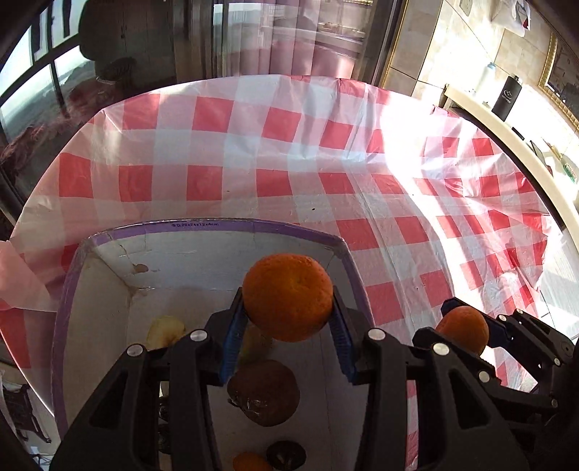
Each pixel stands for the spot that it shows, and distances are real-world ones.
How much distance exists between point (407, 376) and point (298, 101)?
14.25 inches

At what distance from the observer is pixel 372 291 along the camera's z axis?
28.0 cm

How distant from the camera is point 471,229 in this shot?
0.380m

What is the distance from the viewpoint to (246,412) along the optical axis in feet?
0.489

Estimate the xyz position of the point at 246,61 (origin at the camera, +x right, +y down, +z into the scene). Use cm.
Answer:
(-11.2, -47.0, 44.8)

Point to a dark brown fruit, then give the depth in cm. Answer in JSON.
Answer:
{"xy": [264, 393], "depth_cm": 15.0}

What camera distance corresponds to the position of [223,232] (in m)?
0.180

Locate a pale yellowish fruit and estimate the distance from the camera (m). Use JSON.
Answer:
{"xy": [165, 332], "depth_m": 0.191}

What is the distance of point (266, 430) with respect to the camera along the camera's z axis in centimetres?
17.2

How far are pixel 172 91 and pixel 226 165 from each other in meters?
0.152

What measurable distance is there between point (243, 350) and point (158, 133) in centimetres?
31.2

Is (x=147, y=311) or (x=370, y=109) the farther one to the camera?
(x=370, y=109)

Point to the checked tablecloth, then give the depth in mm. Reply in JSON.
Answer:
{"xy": [290, 163], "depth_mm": 383}

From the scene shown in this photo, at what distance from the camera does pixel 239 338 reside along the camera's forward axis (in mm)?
90

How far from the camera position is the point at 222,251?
201 mm

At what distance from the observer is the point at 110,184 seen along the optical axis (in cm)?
23.1

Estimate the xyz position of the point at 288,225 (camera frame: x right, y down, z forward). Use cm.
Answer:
(0.0, -1.0, 17.6)

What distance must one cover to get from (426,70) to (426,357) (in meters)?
0.703

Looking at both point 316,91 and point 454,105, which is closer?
point 316,91

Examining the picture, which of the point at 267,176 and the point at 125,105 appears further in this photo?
the point at 267,176

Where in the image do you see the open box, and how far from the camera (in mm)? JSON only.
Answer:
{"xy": [217, 226], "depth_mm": 174}
